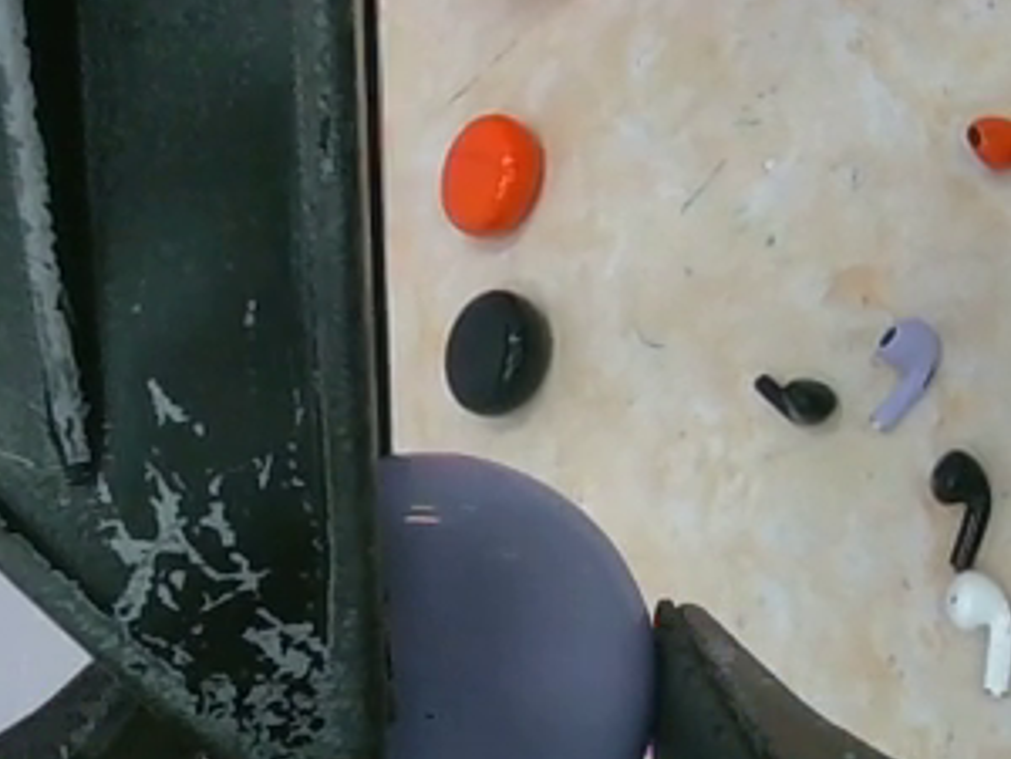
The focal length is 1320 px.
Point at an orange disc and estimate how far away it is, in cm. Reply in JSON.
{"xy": [497, 160], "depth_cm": 51.6}
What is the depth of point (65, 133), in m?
0.091
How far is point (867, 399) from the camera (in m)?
0.388
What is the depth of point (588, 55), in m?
0.509
